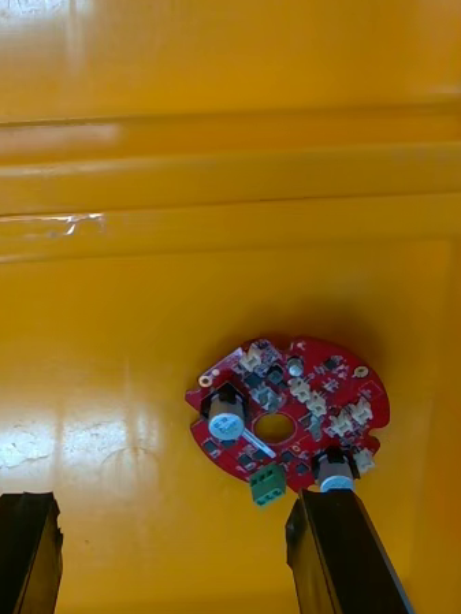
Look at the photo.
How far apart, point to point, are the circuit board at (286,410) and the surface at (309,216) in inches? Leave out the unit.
4.8
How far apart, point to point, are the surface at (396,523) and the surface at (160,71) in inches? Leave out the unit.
10.3
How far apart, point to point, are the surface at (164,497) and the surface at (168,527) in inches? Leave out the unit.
0.8
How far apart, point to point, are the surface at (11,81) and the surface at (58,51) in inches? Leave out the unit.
0.8
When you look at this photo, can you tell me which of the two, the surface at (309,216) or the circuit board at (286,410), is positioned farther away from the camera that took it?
circuit board at (286,410)
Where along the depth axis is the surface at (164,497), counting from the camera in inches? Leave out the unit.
11.2
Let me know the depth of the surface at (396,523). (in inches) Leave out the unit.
12.2
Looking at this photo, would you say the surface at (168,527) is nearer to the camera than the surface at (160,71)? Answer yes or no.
No.
